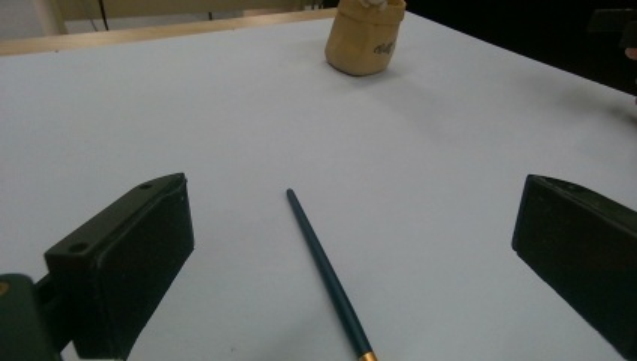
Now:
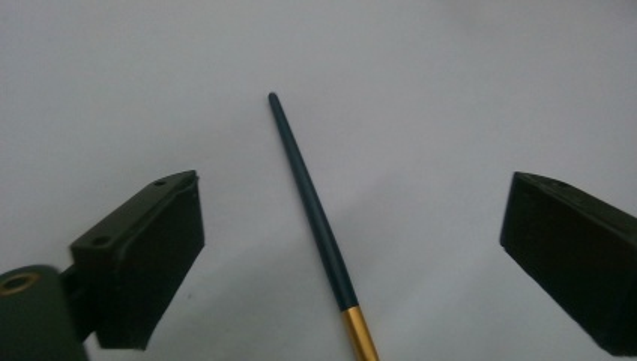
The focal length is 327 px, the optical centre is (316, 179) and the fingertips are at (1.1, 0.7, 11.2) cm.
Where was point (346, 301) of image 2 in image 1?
[362, 348]
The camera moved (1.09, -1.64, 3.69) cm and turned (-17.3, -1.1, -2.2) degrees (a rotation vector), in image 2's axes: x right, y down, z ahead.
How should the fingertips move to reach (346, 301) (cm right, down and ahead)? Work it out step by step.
Match in image 1: (362, 348)
Lens distortion: small
Corrected for the turn = (362, 348) rotated by (17.3, 1.1, 2.2) degrees = (359, 239)
Parallax in y = 239 - 301 = -62 px
Pixels from centre = 239 - 179 = 60 px
Depth = (focal length · move down - pixels from centre · move ahead) / parallax = (327 · (-1.64) - 60 · 3.69) / (-62) = (-536.28 - 221.4) / (-62) = -757.68 / (-62) = 12.2 cm
Right of the camera = (x - centre x) · depth / focal length = (346 - 316) · 12.2 / 327 = 1.1 cm
Down from the camera = (y - centre y) · depth / focal length = (301 - 179) · 12.2 / 327 = 4.6 cm
Offset = (right, down, depth) - fingertips = (1.1, 4.6, 12.2) - (1.1, 0.7, 11.2) = (0.0, 3.9, 1.0) cm
If I closed now, would that point be between the fingertips? no
